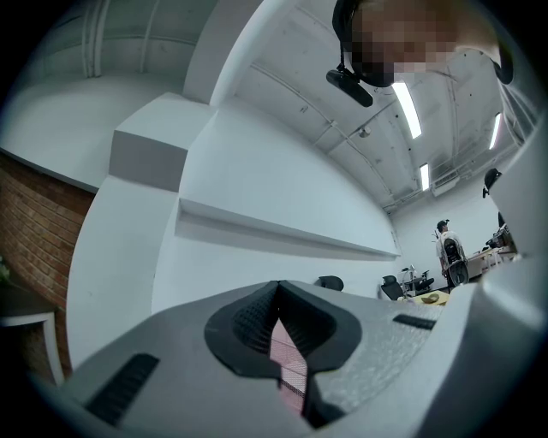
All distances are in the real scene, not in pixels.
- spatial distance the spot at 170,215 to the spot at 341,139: 2480 mm
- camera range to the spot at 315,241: 1213 mm
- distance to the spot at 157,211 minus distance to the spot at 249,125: -722 mm
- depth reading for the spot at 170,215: 479 mm
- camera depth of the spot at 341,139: 1856 mm
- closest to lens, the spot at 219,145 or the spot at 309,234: the spot at 219,145
